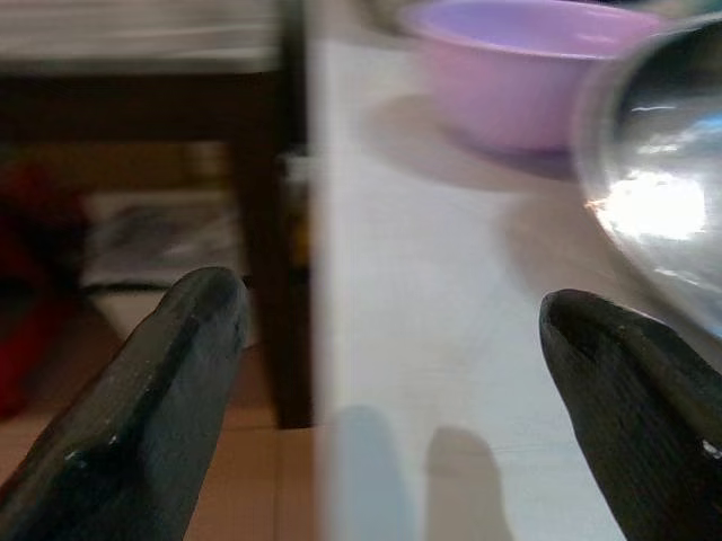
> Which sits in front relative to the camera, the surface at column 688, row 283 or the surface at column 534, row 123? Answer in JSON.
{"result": "surface at column 688, row 283"}
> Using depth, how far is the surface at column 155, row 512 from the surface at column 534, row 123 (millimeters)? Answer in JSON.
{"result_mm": 218}
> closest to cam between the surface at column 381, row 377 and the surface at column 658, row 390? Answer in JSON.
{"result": "surface at column 658, row 390"}
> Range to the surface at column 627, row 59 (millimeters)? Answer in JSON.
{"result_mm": 174}
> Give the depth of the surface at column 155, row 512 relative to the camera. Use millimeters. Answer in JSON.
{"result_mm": 63}
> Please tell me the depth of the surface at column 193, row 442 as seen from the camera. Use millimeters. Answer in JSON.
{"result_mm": 73}
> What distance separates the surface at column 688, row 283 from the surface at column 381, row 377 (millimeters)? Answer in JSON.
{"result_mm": 103}
